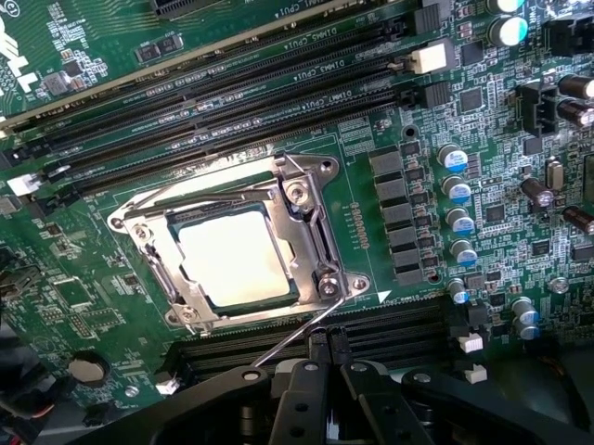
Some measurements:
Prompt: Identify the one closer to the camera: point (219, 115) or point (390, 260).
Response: point (219, 115)

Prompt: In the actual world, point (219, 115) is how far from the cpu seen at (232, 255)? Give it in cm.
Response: 5.6 centimeters

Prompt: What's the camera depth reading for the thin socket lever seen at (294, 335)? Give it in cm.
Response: 17.5 centimeters

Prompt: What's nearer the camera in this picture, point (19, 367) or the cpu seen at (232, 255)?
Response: the cpu seen at (232, 255)

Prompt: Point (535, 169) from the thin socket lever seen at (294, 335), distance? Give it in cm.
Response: 12.3 centimeters

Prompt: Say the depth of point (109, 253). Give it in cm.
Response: 16.7 centimeters

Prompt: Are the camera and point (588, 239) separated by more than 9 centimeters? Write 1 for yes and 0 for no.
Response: 1

